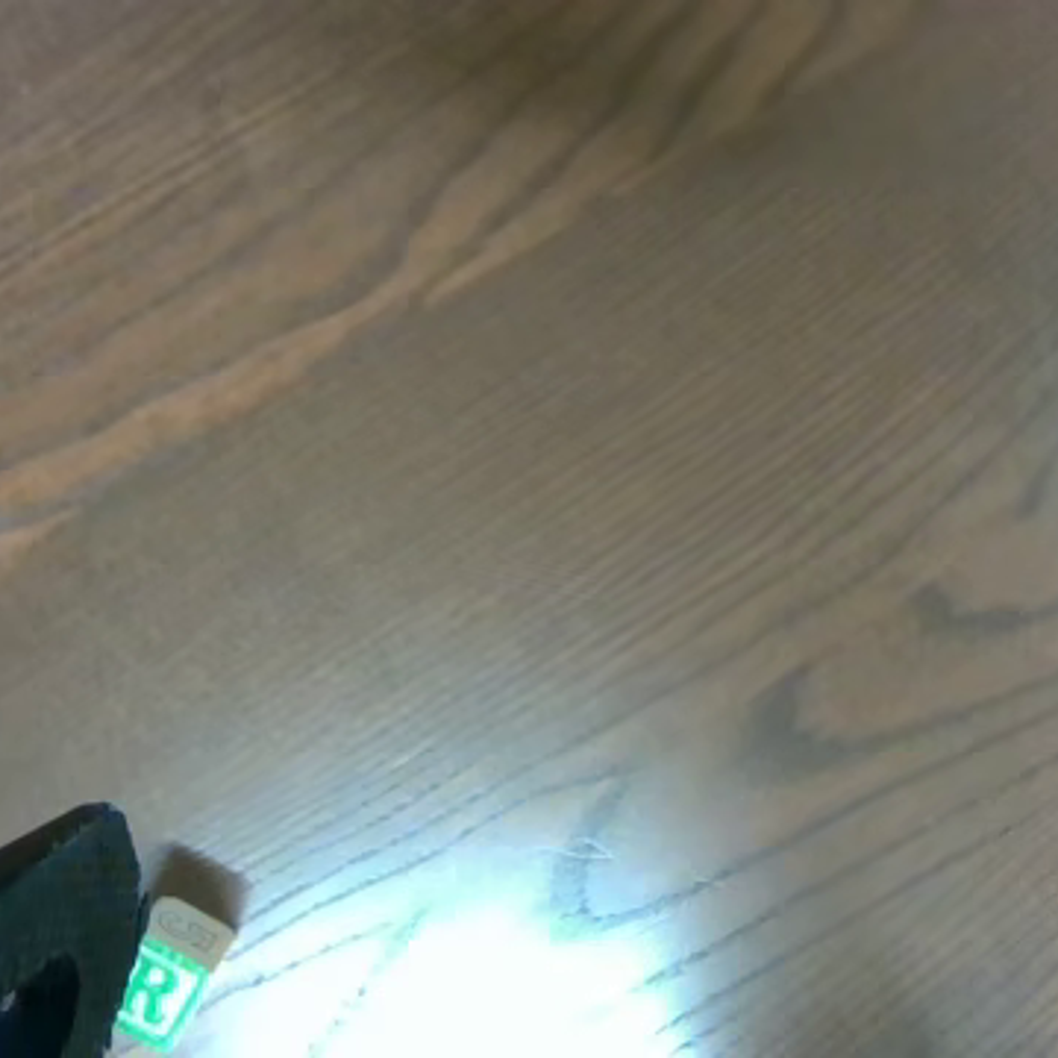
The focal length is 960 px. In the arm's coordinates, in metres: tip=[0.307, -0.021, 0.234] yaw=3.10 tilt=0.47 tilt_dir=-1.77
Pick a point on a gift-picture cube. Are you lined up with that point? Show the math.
Gift-picture cube: pixel (189, 938)
Spot straight below the gripper: (533, 649)
Gap right in the picture ≈ -0.111 m
Gap up in the picture ≈ -0.094 m
Picture right, in the arm's axes = (cos(yaw), sin(yaw)) = (cos(3.10), sin(3.10)) = (-0.999, 0.042)
Picture up, in the arm's axes = (-sin(yaw), cos(yaw)) = (-0.042, -0.999)
Move = gap right × picture right + gap up × picture up = -0.111 × (-0.999, 0.042) + (-0.094) × (-0.042, -0.999) = (0.115, 0.089) m
Target = tip + move = (0.307, -0.021) + (0.115, 0.089) = (0.422, 0.068) m
Distance to move = √(0.115² + 0.089²) = 0.145 m
Lined up (within 0.02 m)? 0.145 ≥ 0.02, so no
